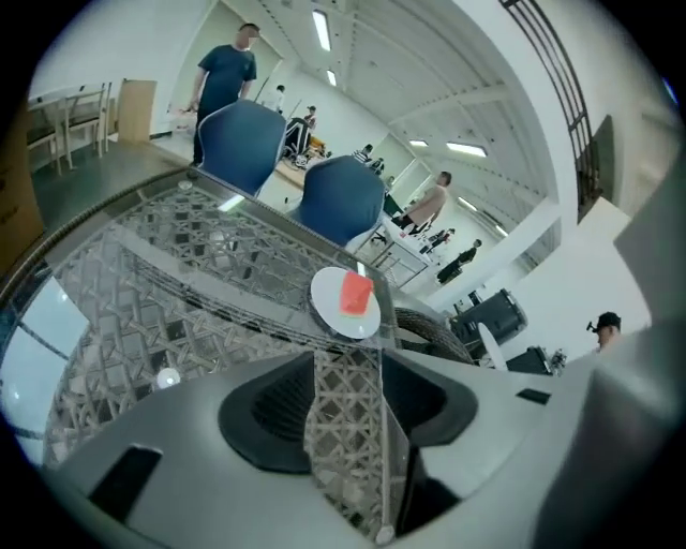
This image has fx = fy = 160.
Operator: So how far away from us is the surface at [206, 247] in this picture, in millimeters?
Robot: approximately 208 mm
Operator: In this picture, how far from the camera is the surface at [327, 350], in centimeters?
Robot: approximately 23.0 cm
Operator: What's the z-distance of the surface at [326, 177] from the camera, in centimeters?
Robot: approximately 74.6 cm
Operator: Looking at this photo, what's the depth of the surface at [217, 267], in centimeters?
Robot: approximately 20.3 cm
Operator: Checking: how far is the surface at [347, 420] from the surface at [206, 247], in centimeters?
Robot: approximately 32.9 cm
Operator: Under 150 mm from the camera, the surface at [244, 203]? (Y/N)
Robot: N
